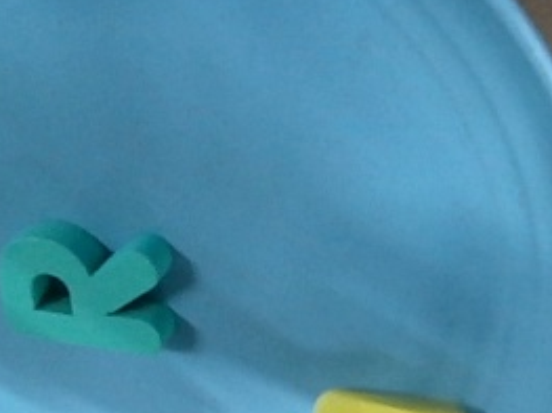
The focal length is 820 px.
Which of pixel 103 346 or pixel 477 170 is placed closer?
pixel 477 170

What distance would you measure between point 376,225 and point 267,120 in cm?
2.8

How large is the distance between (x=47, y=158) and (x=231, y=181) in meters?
0.036

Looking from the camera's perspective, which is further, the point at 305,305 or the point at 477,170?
the point at 305,305

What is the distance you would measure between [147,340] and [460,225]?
0.221ft

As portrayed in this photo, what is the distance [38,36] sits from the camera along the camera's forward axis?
0.151 m

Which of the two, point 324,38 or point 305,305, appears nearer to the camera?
point 324,38

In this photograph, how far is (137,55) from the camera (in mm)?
148

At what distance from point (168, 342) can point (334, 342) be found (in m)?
0.036

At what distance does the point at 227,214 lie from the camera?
159 mm

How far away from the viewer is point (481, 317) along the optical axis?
0.507 ft

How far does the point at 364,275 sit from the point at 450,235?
0.019m

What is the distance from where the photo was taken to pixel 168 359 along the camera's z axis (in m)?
0.178

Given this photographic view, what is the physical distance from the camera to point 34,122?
159 mm

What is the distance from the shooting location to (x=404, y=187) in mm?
148

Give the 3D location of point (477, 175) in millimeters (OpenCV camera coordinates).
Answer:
(36, -6, 141)

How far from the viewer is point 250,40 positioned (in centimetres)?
14.2

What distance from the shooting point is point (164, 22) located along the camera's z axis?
0.472 ft

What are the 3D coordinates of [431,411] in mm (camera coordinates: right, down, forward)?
(32, 42, 162)

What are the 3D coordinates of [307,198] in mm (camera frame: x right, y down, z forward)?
(6, -1, 154)
